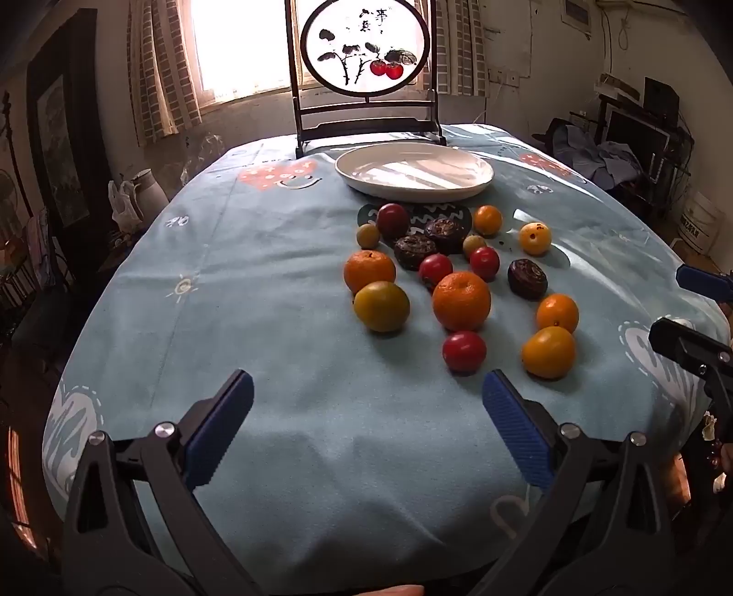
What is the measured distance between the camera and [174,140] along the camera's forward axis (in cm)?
99.3

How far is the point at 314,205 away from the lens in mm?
378

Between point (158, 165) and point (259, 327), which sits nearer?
point (259, 327)

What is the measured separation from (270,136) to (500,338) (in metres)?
1.295

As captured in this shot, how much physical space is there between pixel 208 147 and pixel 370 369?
1.262 m

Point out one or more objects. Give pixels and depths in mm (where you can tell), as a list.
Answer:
- round painted panel [364,46]
- white kettle [149,190]: 769 mm
- white plate [414,170]: 453 mm

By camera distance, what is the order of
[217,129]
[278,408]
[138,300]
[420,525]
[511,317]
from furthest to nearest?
[217,129] → [138,300] → [511,317] → [278,408] → [420,525]

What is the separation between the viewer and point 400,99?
1078 mm

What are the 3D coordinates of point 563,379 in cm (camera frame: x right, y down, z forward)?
(14.3, 6.4, 16.1)

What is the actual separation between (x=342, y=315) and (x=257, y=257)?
0.135 metres

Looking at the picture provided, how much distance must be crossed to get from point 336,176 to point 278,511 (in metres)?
0.471

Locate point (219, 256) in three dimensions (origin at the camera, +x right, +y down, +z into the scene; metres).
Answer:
(-0.177, -0.042, 0.304)

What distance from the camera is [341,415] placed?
16.4 cm

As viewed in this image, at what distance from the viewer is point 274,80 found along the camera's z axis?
0.937 meters

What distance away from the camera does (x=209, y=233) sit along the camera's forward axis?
1.116ft

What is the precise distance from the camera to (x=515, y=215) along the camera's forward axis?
0.335 m

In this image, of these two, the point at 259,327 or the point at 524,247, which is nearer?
the point at 259,327

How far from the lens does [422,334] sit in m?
0.212
